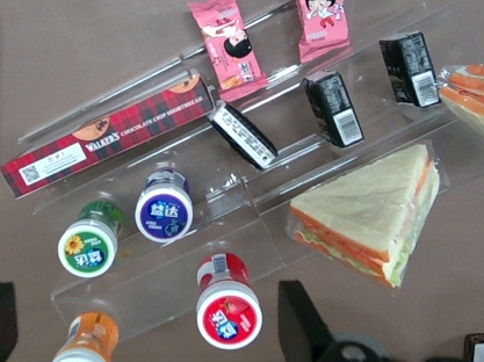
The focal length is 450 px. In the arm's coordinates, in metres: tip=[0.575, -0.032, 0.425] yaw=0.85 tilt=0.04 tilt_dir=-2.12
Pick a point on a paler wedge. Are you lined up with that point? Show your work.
Paler wedge: at (369, 212)
Where the gripper would land: (184, 129)
Error right in the picture ≈ 0.158 m
Error up in the picture ≈ -0.046 m
Picture right, in the arm's axes = (cos(yaw), sin(yaw)) = (cos(0.85), sin(0.85)) = (0.660, 0.751)
Picture up, in the arm's axes = (-sin(yaw), cos(yaw)) = (-0.751, 0.660)
Move = error right · picture right + error up · picture up = 0.158 · (0.660, 0.751) + (-0.046) · (-0.751, 0.660) = (0.139, 0.088) m
Target = tip + move = (0.575, -0.032) + (0.139, 0.088) = (0.714, 0.056) m
Length of the move = √(0.139² + 0.088²) = 0.165 m
Lined up (within 0.02 m)? 0.165 ≥ 0.02, so no
